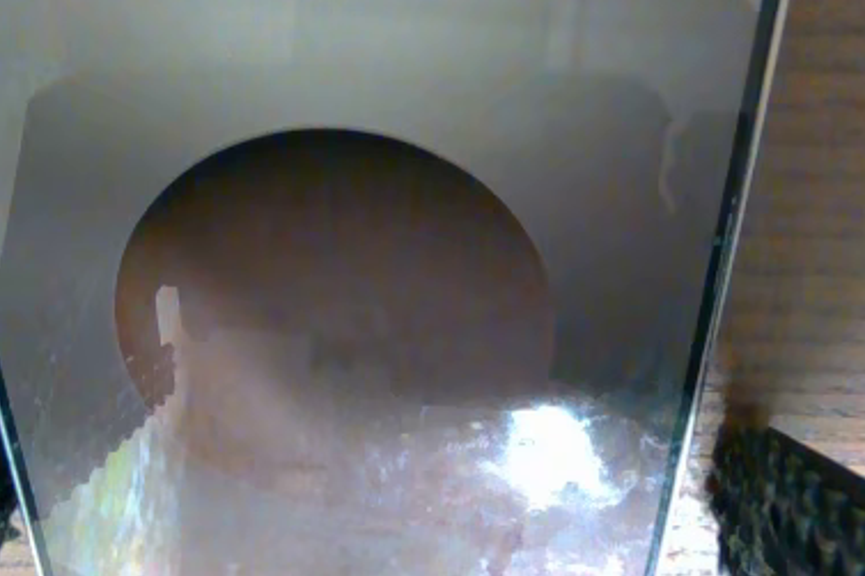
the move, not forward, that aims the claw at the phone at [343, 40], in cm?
0.1 cm left and 5.6 cm up
